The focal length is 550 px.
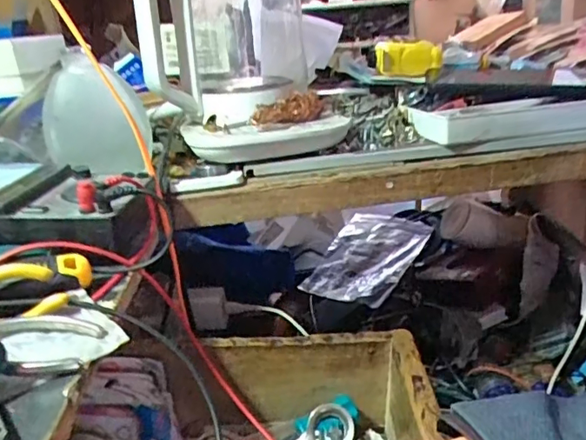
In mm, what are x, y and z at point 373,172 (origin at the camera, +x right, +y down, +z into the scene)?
(76, -45, 515)

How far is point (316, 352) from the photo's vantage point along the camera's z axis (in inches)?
17.58

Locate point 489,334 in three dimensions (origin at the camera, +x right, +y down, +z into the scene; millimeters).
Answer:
(281, 163, 777)

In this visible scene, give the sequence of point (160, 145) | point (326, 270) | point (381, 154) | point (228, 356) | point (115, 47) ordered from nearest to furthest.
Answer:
point (228, 356) → point (381, 154) → point (160, 145) → point (115, 47) → point (326, 270)

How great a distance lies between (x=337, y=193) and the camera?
509 millimetres

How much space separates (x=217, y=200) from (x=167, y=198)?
0.05 metres

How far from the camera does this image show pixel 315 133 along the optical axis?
0.52 metres

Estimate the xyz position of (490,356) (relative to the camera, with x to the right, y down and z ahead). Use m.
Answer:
(0.275, 0.190, 0.758)

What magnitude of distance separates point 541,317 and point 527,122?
14.55 inches

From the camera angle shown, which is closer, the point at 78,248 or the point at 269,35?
the point at 78,248

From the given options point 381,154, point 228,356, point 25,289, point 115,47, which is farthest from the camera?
point 115,47

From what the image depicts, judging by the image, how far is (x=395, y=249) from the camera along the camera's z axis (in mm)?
880

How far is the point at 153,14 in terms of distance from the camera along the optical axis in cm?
51.7

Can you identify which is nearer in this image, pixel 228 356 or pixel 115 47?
pixel 228 356

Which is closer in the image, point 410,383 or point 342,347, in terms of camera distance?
point 410,383

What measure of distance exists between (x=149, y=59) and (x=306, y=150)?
0.584ft

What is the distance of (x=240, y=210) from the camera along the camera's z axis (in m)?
0.51

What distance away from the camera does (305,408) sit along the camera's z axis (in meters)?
0.47

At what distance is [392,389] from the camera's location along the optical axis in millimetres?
436

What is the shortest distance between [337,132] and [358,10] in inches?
78.19

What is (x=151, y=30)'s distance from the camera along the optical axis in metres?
0.52

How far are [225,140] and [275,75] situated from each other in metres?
0.19

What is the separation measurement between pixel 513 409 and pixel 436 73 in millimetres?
439
